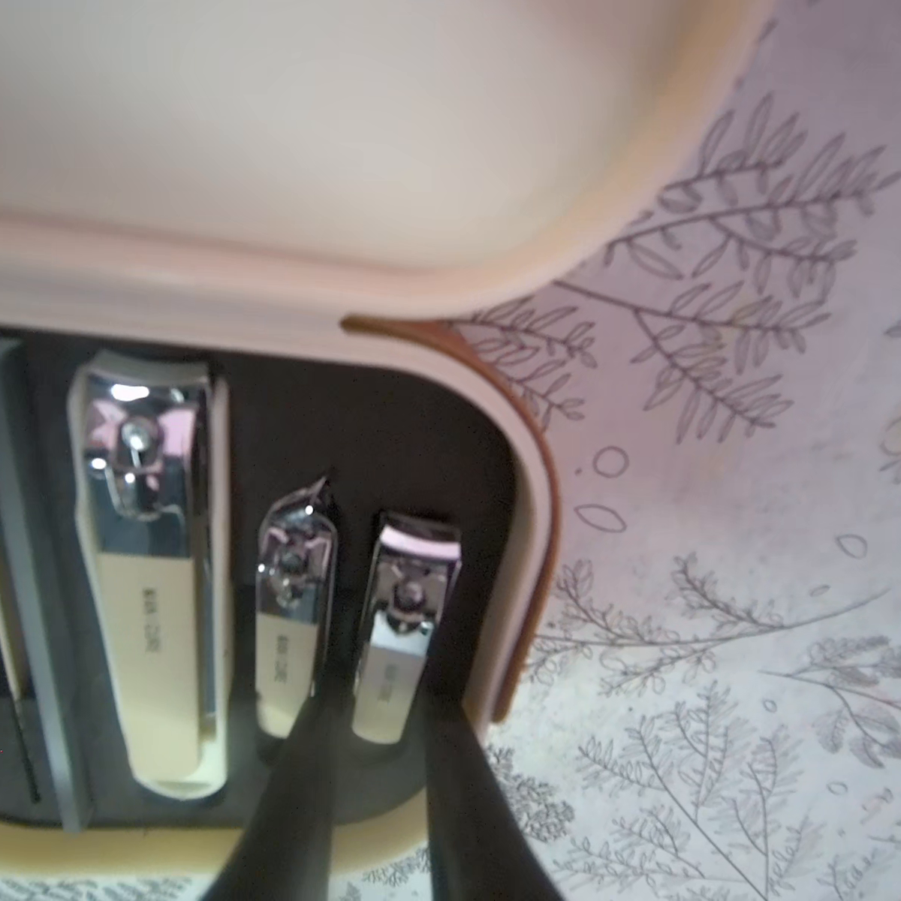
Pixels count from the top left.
how far is the cream case seen at x=239, y=179 in front of gripper along the direction its pointing
In centimeters, please. Number only. 1.0
Needed: the hand-frame displacement taking the fingertips to the nail clipper set case seen at x=134, y=417. In centimeters, please. Number only. Positive means right and down and forward. (-3.1, -6.2, -0.4)
Estimate the camera's range to the small clipper seen at x=420, y=549. In centimeters, please. Number only. 8.2
what's the side-to-side gap from the fingers to the small clipper seen at x=420, y=549
In centimeters, please. Number only. Count right as positive. 0.6
